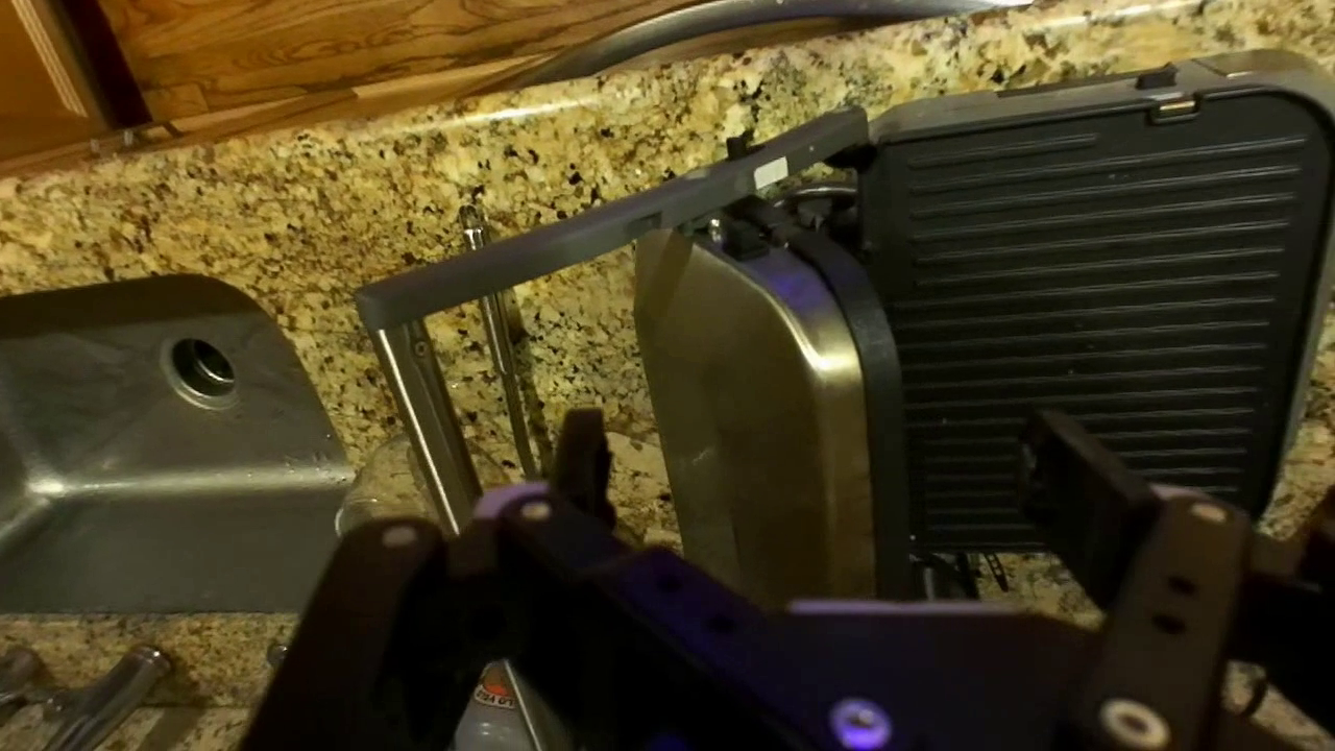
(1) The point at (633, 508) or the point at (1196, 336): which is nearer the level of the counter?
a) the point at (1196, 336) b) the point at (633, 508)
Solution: b) the point at (633, 508)
